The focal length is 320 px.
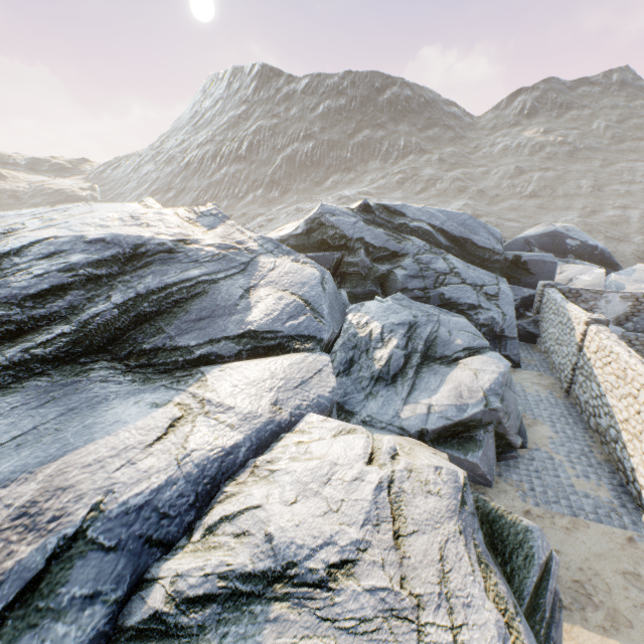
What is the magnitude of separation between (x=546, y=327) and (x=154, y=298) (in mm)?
17434

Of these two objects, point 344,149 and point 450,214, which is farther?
point 344,149

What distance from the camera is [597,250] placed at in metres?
23.5

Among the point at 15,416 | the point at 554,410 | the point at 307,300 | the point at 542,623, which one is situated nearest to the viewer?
the point at 542,623

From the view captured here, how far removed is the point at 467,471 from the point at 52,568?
28.1 feet

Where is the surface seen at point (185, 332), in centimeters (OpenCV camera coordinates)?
(-380, 29, 897)

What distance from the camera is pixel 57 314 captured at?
8070mm

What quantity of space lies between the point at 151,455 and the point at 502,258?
63.8 feet

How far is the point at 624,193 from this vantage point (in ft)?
175

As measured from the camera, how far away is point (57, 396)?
6770mm

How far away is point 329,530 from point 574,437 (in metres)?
10.2

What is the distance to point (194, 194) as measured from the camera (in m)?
79.8

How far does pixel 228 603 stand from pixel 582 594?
6.81 metres

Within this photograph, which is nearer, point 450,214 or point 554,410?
point 554,410

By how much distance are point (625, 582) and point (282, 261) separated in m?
12.5

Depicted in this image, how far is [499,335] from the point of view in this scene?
1486 centimetres

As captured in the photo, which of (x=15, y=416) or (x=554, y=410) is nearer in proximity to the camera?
(x=15, y=416)

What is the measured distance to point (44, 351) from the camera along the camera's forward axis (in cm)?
744

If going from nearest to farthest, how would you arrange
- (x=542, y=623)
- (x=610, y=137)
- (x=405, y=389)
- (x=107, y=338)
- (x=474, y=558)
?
(x=474, y=558)
(x=542, y=623)
(x=107, y=338)
(x=405, y=389)
(x=610, y=137)

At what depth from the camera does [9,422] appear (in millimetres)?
6133

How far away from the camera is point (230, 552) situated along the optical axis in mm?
4133

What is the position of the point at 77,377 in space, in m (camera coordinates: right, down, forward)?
(-5.54, 1.27, 7.31)

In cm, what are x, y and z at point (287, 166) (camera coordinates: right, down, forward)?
(-848, -3799, 7869)
